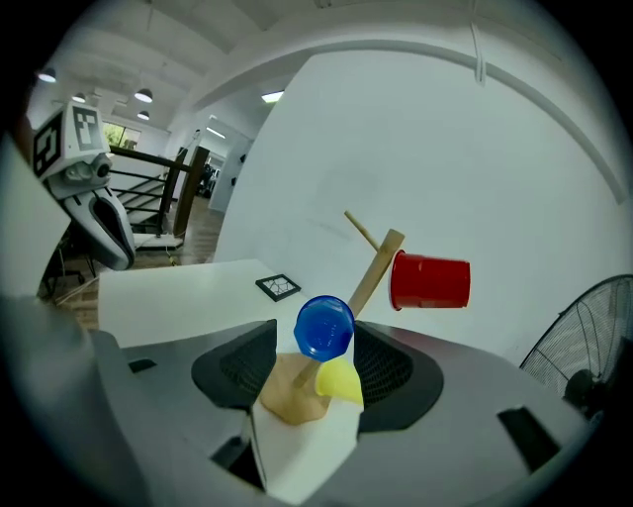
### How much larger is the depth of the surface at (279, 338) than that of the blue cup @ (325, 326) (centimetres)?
about 26.1 centimetres

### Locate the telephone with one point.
no telephone in view

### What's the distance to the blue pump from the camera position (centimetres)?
not in frame

